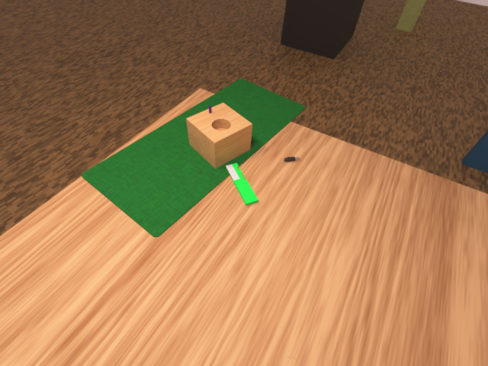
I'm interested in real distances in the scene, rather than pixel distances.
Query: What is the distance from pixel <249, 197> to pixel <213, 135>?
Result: 0.133 m.
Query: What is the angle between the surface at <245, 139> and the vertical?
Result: 0 degrees.
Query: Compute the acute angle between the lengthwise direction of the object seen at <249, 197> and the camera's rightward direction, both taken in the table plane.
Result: 66 degrees.
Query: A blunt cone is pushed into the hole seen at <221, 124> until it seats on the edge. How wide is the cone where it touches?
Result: 0.037 m.
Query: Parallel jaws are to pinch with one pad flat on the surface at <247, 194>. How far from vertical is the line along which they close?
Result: 1 degree.
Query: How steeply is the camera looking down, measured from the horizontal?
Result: 49 degrees.
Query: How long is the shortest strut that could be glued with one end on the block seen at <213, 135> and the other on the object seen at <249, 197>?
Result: 0.010 m.
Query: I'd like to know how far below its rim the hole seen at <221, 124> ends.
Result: 0.023 m.
